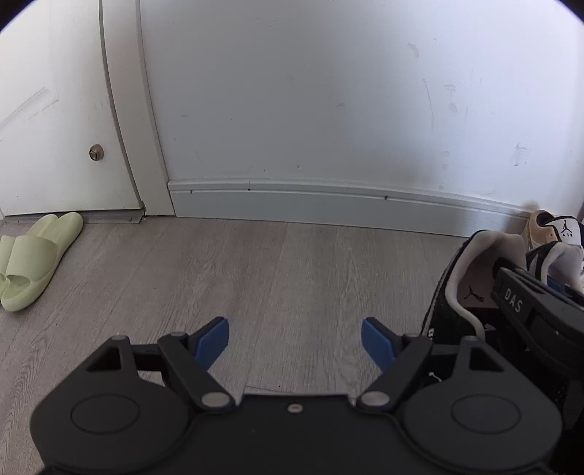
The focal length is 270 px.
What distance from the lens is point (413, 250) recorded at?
36.2cm

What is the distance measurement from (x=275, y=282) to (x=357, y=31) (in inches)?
12.08

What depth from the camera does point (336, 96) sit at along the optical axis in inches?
10.59

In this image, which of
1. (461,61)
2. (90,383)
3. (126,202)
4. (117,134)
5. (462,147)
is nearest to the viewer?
(90,383)

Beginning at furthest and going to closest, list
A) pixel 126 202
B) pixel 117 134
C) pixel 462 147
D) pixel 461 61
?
pixel 126 202 → pixel 117 134 → pixel 462 147 → pixel 461 61

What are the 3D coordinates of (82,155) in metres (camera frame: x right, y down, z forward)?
(-0.383, -0.175, 0.351)

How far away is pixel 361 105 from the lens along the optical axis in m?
0.27

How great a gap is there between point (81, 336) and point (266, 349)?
0.829 feet

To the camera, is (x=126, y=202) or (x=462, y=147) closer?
(x=462, y=147)

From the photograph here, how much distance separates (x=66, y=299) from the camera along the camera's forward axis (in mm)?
301

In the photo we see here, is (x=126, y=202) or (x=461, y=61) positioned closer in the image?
(x=461, y=61)

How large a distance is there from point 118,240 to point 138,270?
0.10 metres

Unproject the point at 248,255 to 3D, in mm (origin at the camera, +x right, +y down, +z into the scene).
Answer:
(-63, 2, 361)

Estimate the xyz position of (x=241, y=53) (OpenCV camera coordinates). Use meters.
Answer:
(-0.063, -0.229, 0.244)

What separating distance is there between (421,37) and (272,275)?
0.34 m

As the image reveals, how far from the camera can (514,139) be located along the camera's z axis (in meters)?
0.24

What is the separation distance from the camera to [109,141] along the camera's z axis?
0.33 meters

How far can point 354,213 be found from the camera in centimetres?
36.8

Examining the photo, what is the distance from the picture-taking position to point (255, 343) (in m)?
0.27

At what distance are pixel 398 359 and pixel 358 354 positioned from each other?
197 millimetres

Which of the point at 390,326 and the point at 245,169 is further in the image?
the point at 245,169

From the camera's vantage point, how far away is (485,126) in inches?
9.73

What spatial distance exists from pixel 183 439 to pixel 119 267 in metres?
0.39
